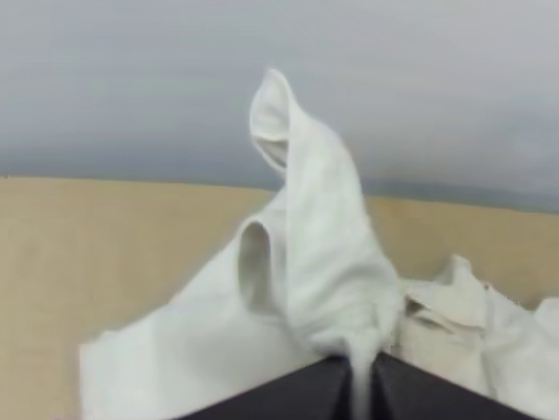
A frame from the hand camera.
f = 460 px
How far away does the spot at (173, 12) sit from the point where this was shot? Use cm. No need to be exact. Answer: 28
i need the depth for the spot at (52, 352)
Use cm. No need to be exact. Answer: 27
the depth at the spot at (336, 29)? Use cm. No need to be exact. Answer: 30
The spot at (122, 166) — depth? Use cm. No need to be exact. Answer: 38
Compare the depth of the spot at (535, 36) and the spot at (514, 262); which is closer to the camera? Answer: spot at (535, 36)
